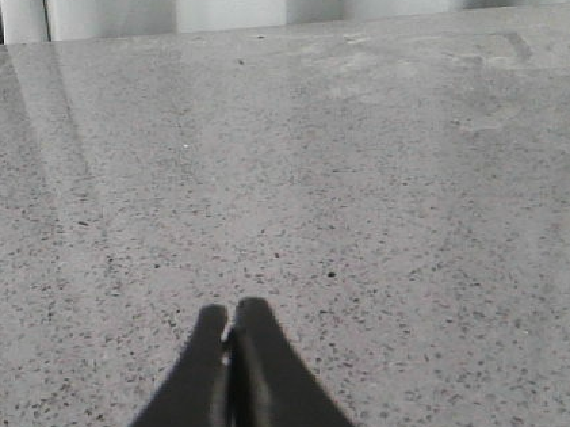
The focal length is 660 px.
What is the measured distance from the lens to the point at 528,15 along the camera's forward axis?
62.1 cm

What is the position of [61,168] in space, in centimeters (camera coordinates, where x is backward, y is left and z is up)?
(-37.5, 12.9, 2.6)

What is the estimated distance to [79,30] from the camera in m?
0.63

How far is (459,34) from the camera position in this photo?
58.3cm

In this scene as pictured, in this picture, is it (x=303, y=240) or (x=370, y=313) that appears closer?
(x=370, y=313)

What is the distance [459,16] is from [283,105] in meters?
0.27

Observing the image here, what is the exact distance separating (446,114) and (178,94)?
7.47 inches

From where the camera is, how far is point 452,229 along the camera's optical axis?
0.31 m

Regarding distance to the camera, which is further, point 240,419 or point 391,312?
point 391,312

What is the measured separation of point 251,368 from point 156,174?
28.6 cm

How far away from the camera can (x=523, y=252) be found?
0.29 metres

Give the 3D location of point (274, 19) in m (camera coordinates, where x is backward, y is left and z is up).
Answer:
(-0.646, 0.010, 0.190)

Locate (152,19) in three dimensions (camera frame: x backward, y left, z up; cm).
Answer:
(-65.2, 13.3, 19.4)

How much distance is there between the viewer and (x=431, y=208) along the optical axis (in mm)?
324

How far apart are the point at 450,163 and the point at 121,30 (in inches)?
15.97

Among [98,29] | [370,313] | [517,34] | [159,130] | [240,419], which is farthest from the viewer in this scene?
[98,29]

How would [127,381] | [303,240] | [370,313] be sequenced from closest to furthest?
[127,381]
[370,313]
[303,240]

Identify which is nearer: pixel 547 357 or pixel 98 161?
pixel 547 357

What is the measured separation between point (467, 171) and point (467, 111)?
85mm

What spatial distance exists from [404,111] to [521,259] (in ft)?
0.56

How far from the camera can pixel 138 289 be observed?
27.2 cm

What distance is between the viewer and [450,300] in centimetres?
26.3

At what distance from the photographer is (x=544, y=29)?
22.93 inches
